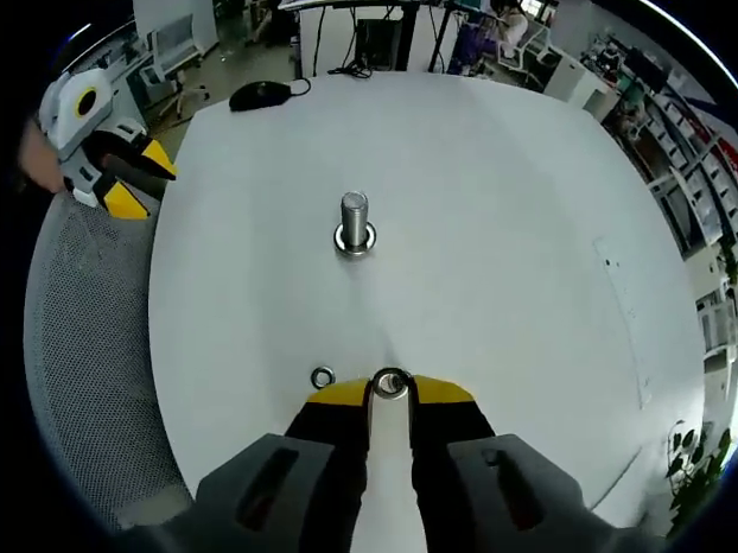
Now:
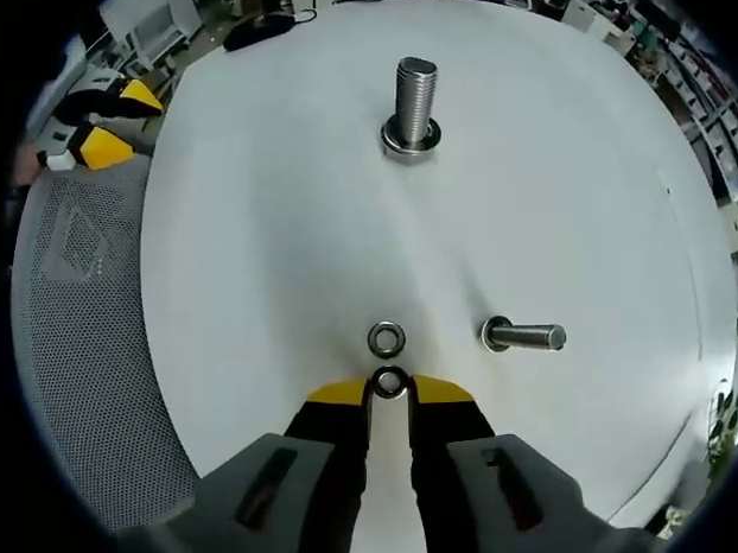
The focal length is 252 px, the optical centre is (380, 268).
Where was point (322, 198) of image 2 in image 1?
[290, 279]
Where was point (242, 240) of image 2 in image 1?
[233, 299]
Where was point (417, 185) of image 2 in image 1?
[355, 276]
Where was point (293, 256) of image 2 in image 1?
[267, 317]
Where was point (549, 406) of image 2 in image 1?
hidden
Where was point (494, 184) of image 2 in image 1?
[414, 276]
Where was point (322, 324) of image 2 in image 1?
[283, 364]
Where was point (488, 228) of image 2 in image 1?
[403, 310]
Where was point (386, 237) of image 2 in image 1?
[329, 312]
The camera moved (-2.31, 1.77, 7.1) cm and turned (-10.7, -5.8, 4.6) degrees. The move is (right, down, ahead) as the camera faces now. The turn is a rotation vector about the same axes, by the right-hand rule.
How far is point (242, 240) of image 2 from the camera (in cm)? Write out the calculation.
Match in image 1: (233, 299)
Lens distortion: too large to triangulate
Depth ~ 14.4 cm
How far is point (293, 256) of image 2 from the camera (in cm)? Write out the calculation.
Match in image 1: (267, 317)
Lens distortion: too large to triangulate
Depth ~ 14.1 cm
